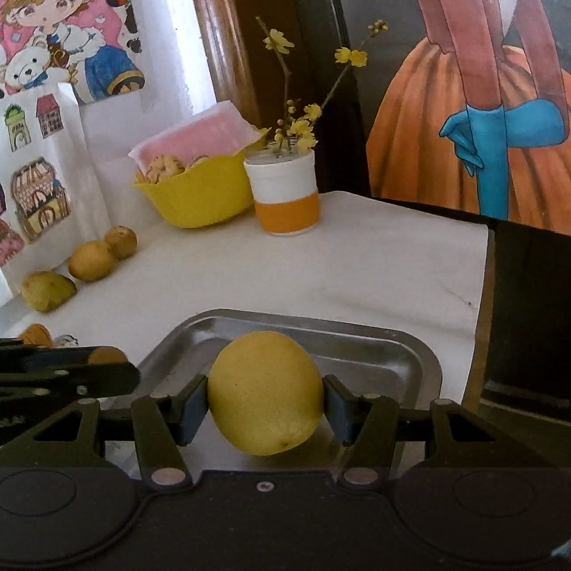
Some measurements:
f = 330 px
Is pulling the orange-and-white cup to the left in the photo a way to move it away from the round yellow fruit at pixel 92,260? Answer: no
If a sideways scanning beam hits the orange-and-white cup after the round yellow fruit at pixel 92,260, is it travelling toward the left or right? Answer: right
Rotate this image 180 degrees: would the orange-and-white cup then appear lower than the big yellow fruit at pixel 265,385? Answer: yes
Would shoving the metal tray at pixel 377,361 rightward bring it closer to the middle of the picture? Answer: no
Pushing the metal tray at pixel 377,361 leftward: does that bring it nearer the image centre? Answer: yes
